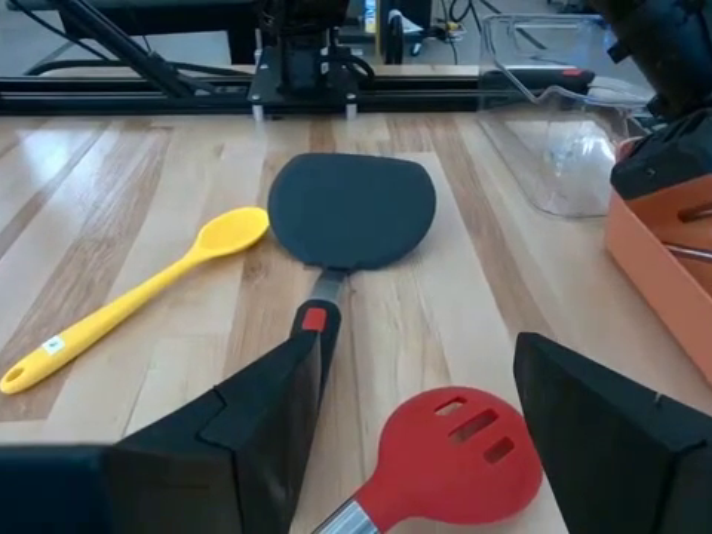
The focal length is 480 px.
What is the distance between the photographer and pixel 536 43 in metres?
0.517

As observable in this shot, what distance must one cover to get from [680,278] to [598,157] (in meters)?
0.142

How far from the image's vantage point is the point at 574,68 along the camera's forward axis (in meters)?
0.467

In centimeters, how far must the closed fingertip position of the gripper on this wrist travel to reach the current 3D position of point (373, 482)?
10.7

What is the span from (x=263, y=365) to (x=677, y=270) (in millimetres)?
285

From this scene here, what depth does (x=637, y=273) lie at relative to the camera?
1.066ft

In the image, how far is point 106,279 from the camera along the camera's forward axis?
1.130 feet

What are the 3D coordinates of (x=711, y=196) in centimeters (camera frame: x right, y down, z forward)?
(28.2, -5.6, 37.2)

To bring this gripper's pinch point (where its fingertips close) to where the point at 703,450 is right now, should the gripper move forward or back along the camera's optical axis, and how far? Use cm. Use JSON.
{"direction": "back", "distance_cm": 5.2}

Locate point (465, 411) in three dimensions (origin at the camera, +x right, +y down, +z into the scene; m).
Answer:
(0.051, 0.067, 0.223)

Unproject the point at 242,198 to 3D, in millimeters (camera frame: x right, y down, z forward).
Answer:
(-99, -60, 428)

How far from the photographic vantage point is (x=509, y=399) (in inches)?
10.51

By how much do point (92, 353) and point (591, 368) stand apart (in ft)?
0.951

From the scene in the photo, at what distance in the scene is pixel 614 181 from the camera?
266 mm

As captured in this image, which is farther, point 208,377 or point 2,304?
point 2,304

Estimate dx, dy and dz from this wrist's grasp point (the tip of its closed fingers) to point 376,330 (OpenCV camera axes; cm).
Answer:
(-0.2, 2.1, 20.0)

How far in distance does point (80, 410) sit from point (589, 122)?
393 mm

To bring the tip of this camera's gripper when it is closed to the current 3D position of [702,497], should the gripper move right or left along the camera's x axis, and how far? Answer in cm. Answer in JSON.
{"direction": "right", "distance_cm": 2.4}

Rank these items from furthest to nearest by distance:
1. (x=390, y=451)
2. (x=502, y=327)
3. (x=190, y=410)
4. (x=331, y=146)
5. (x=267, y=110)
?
(x=267, y=110) > (x=331, y=146) > (x=502, y=327) > (x=390, y=451) > (x=190, y=410)

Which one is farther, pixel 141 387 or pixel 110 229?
pixel 110 229

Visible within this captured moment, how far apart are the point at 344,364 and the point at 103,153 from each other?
362 mm

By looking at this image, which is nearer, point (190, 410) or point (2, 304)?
point (190, 410)

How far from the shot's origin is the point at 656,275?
0.992ft

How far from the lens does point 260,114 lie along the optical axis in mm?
551

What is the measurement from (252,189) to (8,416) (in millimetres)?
250

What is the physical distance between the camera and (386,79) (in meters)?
0.610

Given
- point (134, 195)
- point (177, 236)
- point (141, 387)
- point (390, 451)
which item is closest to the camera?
point (390, 451)
